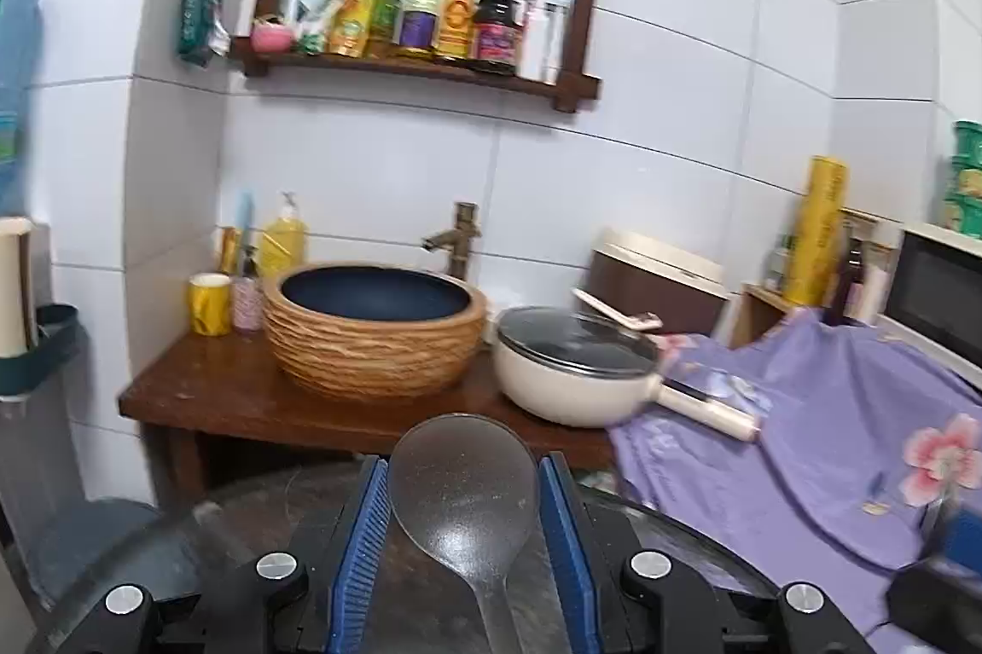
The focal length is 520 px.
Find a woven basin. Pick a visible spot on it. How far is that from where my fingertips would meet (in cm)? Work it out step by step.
Where the fingertips would meet: at (465, 468), depth ≈ 13.1 cm
Woven basin: at (351, 330), depth ≈ 71.8 cm
Forward = object depth − fingertip depth = 71.8 − 13.1 = 58.7 cm
Right of the fingertips ≈ -16.0 cm
Down from the fingertips ≈ -3.7 cm
Distance = √(forward² + right² + down²) = √(58.7² + (-16.0)² + (-3.7)²) = 61.0 cm
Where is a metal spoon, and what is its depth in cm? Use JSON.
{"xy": [460, 476], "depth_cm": 12.7}
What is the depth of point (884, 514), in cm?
59.1
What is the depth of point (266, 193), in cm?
105.3
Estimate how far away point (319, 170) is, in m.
1.050
